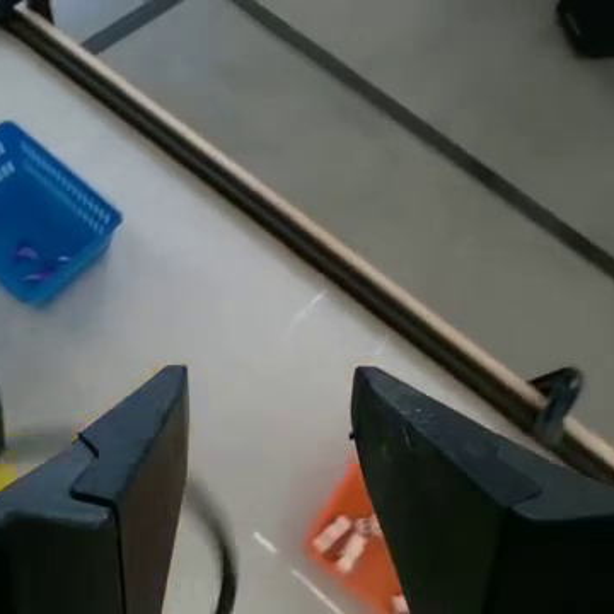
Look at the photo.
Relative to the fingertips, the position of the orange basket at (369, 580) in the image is lower.
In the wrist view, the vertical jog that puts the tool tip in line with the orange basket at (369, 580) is 29.8 cm down.
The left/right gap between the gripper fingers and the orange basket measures 9.6 cm right.
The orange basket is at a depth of 43.0 cm.
